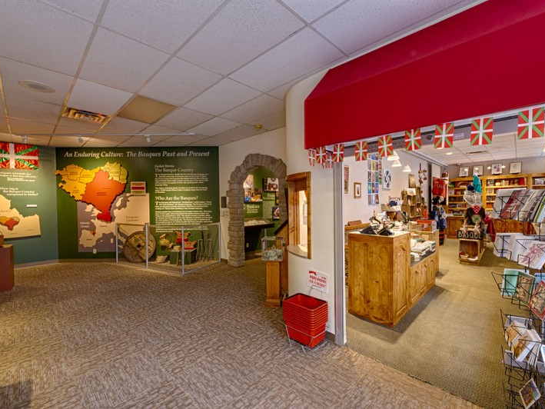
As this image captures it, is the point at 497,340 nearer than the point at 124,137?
Yes

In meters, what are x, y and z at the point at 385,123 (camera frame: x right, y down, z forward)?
(0.92, -0.66, 2.02)

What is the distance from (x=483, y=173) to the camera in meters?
9.18

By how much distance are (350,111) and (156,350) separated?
3.14 meters

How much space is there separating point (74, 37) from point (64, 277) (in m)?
5.16

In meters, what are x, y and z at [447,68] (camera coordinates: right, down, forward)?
(1.21, -0.94, 1.70)

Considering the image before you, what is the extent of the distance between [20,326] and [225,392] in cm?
313

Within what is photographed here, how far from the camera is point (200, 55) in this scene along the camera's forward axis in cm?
248

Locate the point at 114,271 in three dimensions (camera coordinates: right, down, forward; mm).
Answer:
(-3555, 1505, 5893)

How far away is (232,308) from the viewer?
3.74 metres

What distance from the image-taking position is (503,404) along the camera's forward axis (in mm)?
1870

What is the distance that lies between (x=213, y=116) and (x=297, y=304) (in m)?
3.18

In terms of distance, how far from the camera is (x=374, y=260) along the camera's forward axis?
3179 mm

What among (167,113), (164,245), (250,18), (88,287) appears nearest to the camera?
(250,18)

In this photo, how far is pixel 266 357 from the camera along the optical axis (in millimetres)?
2577

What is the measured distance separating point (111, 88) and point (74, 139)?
3.58 m

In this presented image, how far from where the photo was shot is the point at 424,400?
1.95m

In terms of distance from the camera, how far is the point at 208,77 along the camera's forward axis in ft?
9.52

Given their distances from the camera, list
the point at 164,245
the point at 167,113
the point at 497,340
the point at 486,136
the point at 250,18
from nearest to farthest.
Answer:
the point at 486,136
the point at 250,18
the point at 497,340
the point at 167,113
the point at 164,245

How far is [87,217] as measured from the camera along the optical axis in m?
6.68

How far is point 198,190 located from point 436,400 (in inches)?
235

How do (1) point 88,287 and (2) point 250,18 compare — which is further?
(1) point 88,287
